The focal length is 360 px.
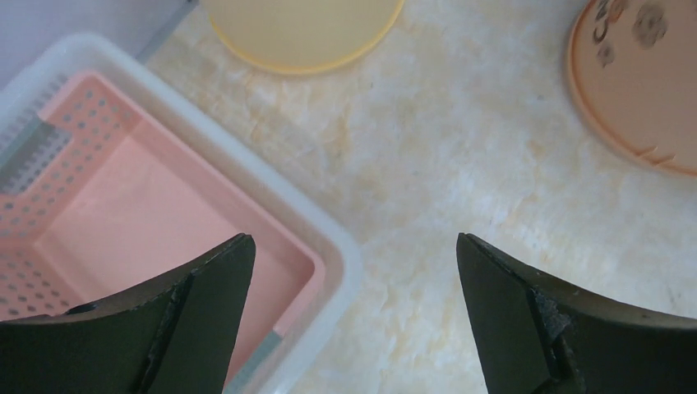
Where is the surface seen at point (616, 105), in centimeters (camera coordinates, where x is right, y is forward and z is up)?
(25.1, 33.7, 8.8)

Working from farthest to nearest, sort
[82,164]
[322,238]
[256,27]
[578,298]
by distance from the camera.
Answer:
[82,164], [256,27], [322,238], [578,298]

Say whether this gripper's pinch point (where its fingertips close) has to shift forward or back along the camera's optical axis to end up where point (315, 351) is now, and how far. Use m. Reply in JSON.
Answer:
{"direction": "forward", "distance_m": 0.102}

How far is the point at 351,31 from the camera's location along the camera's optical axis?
357 millimetres

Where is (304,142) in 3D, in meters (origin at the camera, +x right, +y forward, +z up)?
(-0.054, 0.389, 0.060)

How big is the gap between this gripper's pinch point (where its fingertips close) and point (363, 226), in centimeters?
21.8

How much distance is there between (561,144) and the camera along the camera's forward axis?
36.4 cm

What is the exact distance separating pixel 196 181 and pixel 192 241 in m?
0.065

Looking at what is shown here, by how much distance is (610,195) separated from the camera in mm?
350

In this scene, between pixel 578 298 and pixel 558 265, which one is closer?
pixel 578 298

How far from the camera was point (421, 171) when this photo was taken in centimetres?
37.2

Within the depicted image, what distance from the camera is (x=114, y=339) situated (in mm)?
63

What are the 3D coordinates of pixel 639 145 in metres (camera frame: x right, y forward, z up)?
(0.281, 0.346, 0.051)

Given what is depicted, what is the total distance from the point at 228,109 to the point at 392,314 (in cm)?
28.7

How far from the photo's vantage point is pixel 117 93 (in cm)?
31.1

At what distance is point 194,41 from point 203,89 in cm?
6.5

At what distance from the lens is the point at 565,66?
379 millimetres

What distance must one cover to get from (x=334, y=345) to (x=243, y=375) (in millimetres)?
109

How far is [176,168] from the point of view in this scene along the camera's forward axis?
1.282ft

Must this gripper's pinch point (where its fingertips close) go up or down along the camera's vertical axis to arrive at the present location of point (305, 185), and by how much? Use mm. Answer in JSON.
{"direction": "up", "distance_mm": 31}

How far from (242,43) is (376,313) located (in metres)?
0.311

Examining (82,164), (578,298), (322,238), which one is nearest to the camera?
(578,298)

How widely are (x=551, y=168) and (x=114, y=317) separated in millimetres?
388

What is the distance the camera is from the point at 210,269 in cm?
10.5

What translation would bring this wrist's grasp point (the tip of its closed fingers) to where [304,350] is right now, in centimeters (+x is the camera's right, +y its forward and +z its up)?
(-3.5, 10.1, -9.0)

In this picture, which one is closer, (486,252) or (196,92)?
(486,252)

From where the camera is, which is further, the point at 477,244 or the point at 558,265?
the point at 558,265
